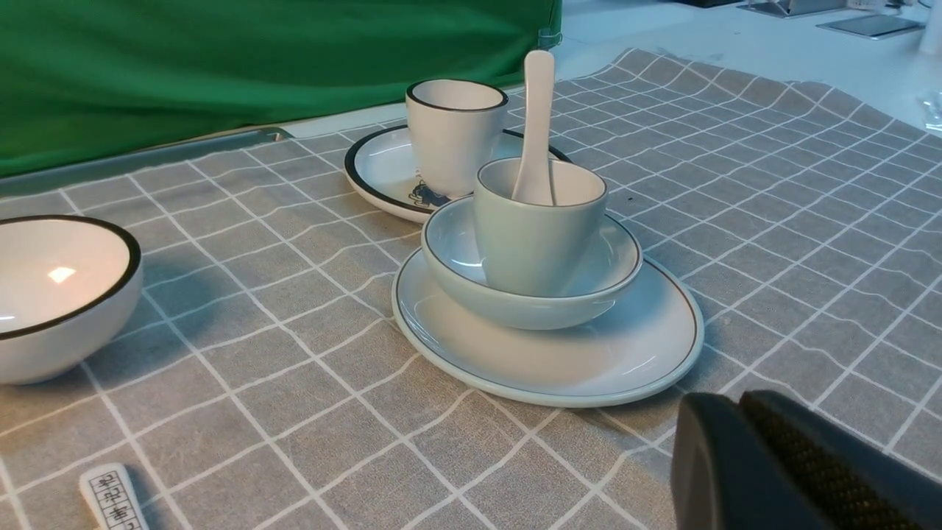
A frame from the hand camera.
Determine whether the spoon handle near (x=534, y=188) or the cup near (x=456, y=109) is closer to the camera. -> The spoon handle
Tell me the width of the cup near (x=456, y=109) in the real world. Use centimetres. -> 6.6 centimetres
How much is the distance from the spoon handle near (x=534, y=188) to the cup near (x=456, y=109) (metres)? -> 0.163 metres
